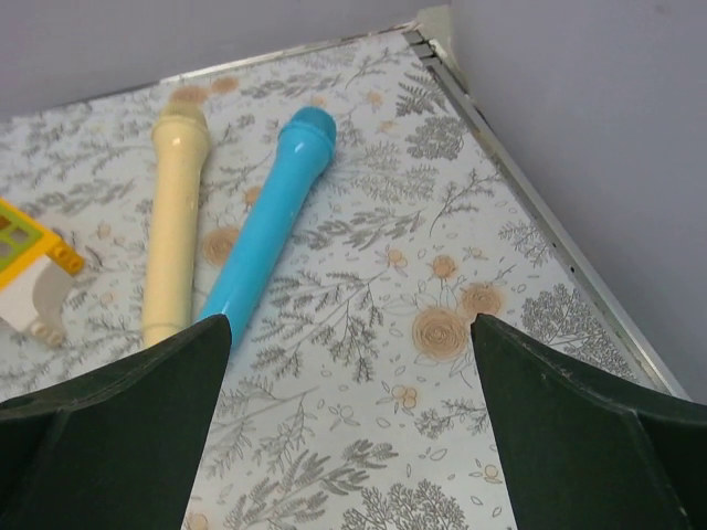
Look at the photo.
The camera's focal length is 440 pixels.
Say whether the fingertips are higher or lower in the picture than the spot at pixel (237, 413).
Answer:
Higher
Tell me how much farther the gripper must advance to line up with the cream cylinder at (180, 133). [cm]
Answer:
23.9 centimeters
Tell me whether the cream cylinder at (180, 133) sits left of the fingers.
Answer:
Yes
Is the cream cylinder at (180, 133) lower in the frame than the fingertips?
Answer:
No
